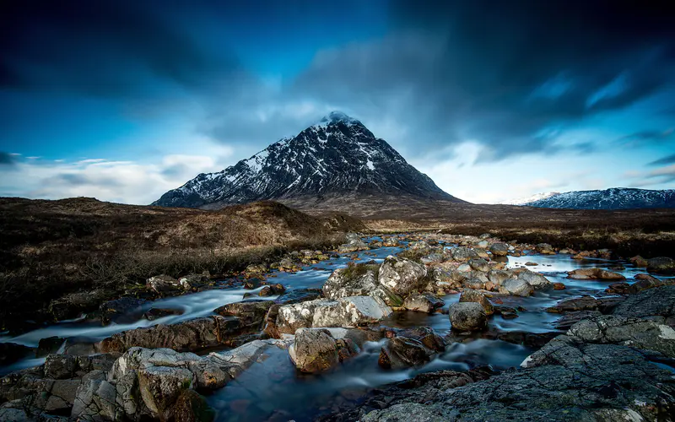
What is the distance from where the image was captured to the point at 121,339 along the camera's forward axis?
10.3 m

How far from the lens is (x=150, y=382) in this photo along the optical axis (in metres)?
6.65

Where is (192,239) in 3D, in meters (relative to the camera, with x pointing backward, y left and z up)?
(-30.92, 15.93, -3.11)

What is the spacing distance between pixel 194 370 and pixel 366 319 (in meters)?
6.51

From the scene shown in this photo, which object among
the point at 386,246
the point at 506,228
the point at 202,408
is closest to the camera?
the point at 202,408

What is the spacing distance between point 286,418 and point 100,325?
11302 millimetres

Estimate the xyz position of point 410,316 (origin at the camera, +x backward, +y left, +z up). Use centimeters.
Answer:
(-1262, -328, -476)

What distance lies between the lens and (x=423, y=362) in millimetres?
8719

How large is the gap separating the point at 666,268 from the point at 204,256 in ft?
112

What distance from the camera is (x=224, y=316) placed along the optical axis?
529 inches

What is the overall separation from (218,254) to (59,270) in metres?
11.0

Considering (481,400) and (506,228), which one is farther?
(506,228)

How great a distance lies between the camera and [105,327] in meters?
12.8

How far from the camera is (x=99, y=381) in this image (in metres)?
6.75

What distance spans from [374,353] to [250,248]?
78.7 feet

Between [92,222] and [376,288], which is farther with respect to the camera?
[92,222]

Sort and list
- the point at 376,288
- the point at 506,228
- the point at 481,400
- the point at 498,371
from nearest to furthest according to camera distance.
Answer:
the point at 481,400
the point at 498,371
the point at 376,288
the point at 506,228

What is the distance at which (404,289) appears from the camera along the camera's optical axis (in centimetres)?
1491

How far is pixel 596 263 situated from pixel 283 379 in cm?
2666

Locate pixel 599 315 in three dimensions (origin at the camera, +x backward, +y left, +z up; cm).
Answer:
(-816, -761, -303)

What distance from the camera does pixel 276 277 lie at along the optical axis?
71.5 ft

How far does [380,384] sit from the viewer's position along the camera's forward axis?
26.0ft

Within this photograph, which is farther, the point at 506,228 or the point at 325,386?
the point at 506,228
